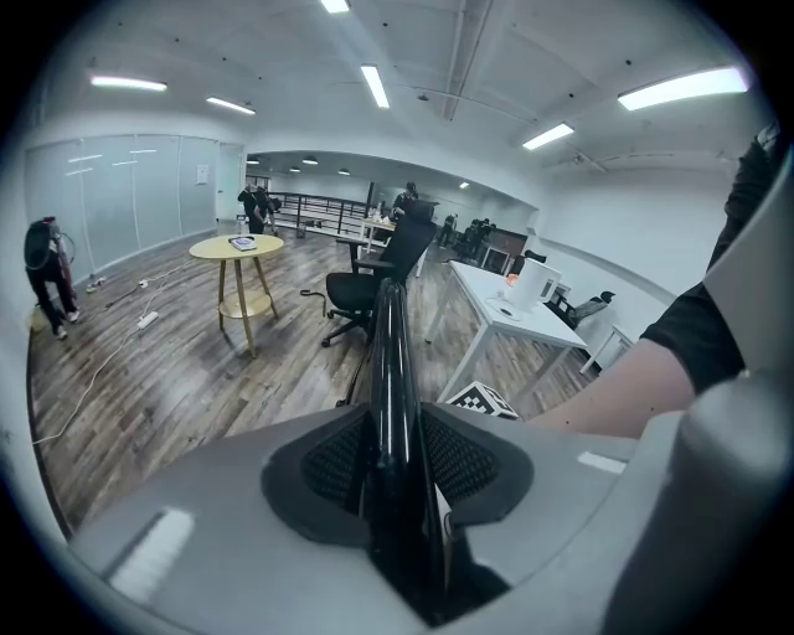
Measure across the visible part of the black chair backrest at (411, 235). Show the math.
Real size ~ 39.0 cm
Endpoints: (394, 265), (422, 219)
Apparent size = sqrt((422 - 394)**2 + (265 - 219)**2) = 54 px
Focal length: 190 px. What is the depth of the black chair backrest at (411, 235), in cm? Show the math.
Depth = focal length * real size / apparent size = 190 * 39.0 / 54 = 137.2 cm
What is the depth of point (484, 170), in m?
3.424
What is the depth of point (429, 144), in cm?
327.6
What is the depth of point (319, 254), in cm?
326.5
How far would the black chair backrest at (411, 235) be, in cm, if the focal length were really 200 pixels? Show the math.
Depth = focal length * real size / apparent size = 200 * 39.0 / 54 = 144.4 cm
